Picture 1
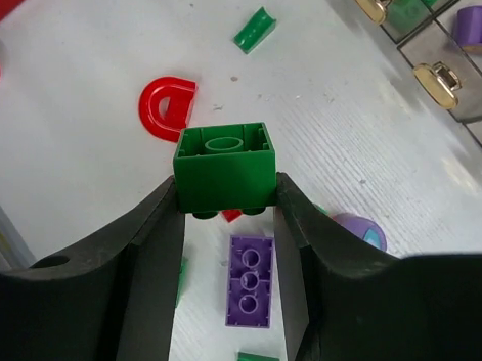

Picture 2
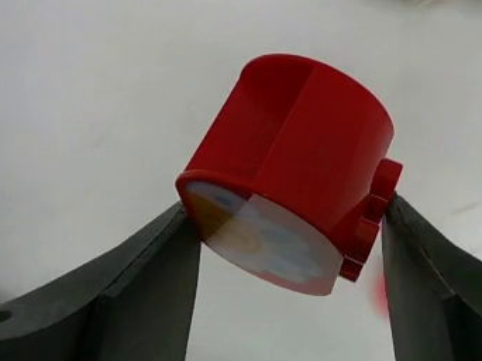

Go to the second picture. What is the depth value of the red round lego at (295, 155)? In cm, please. 11.5 cm
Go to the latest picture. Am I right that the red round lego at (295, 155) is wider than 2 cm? Yes
